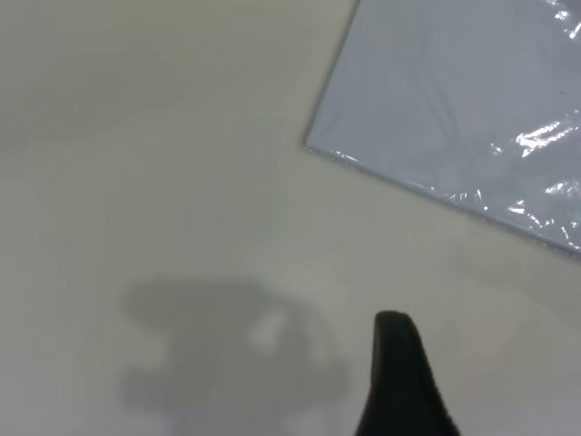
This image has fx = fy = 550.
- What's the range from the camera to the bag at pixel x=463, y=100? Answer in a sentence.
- The z-distance from the camera to the bag at pixel x=463, y=100 is 45.5 centimetres.
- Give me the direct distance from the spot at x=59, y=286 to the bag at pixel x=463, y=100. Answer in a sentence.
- In the real scene, the spot at x=59, y=286 and the bag at pixel x=463, y=100 are separated by 34.4 centimetres, point to point.
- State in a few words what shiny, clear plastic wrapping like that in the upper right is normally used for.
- packaging and protecting items
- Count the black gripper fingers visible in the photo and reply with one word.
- one
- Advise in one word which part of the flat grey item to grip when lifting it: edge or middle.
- edge
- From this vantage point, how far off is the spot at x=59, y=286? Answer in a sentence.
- The camera sees the spot at x=59, y=286 at a depth of 40.9 centimetres.
